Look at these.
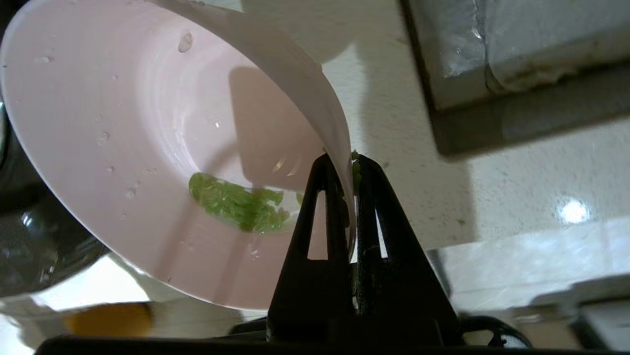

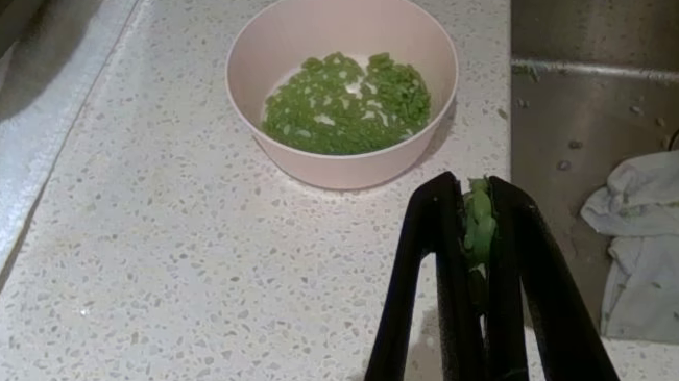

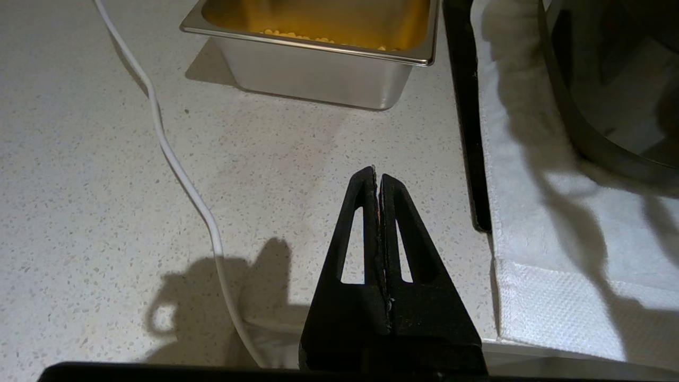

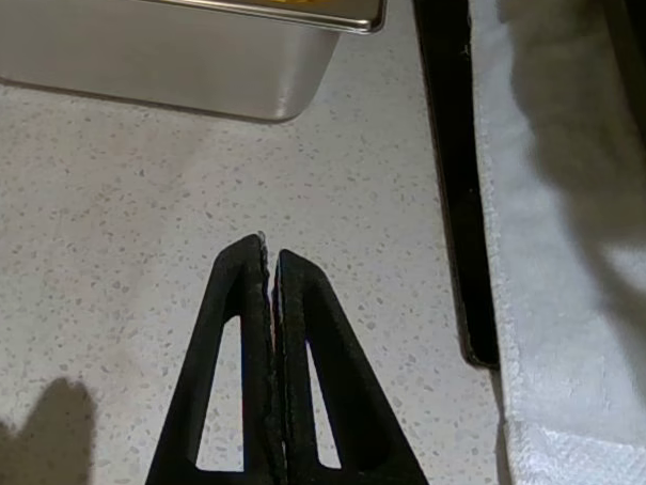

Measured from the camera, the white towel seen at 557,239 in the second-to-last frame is 32.3 centimetres away.
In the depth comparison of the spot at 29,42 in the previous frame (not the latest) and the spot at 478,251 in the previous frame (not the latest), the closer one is the spot at 478,251 in the previous frame (not the latest).
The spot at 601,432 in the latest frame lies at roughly 33.3 centimetres from the camera.
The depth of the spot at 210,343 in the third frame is 26.3 centimetres.
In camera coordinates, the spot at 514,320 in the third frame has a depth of 28.3 centimetres.
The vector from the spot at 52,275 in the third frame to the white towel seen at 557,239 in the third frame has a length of 44.8 centimetres.
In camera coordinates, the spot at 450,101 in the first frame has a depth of 33.5 centimetres.
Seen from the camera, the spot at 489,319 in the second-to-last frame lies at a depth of 28.6 centimetres.
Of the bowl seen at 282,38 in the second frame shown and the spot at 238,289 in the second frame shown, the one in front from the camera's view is the spot at 238,289 in the second frame shown.
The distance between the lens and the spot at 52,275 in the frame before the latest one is 28.5 centimetres.
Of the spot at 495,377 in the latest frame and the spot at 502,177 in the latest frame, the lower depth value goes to the spot at 495,377 in the latest frame.
